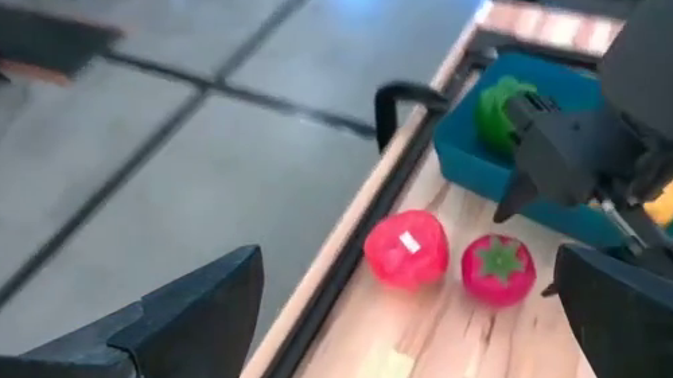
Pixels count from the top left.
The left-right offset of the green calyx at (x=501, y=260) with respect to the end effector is 105 millimetres right.
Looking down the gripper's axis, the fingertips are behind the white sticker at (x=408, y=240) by 266 millimetres.
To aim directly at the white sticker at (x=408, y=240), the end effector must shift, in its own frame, down.
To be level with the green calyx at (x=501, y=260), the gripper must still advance 242 millimetres.
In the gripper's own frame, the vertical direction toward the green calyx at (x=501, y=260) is down.
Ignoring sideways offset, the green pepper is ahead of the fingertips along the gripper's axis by 398 millimetres.
